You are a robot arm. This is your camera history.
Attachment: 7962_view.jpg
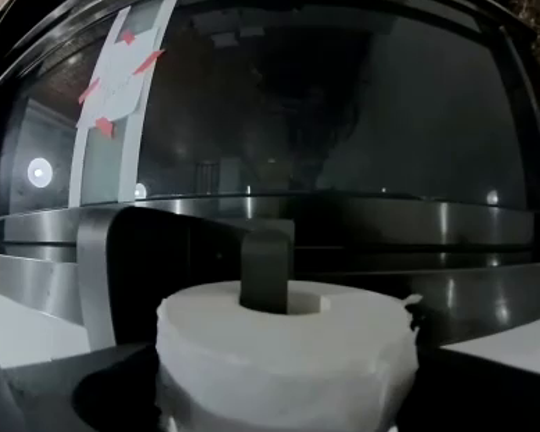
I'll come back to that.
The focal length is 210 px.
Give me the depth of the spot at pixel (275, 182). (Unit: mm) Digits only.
389
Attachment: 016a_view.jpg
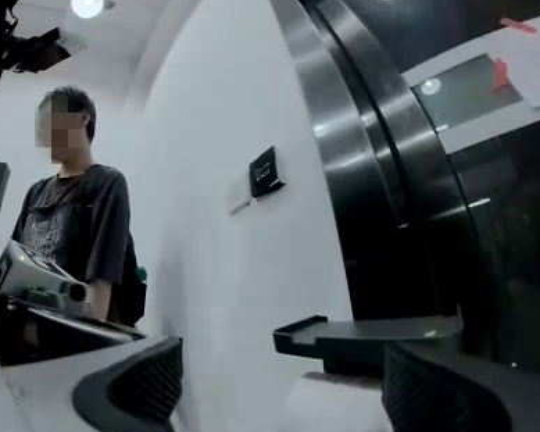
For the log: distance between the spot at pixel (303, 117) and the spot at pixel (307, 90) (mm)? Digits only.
64
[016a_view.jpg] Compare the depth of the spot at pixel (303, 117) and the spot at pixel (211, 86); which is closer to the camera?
spot at pixel (303, 117)
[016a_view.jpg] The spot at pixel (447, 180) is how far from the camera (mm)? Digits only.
330
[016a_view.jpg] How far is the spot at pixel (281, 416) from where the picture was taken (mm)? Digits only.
292
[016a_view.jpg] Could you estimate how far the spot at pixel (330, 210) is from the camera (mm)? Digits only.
321
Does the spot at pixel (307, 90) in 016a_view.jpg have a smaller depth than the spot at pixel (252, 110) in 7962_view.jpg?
yes
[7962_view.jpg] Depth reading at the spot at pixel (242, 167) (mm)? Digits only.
401
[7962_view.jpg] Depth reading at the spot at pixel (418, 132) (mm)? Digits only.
362
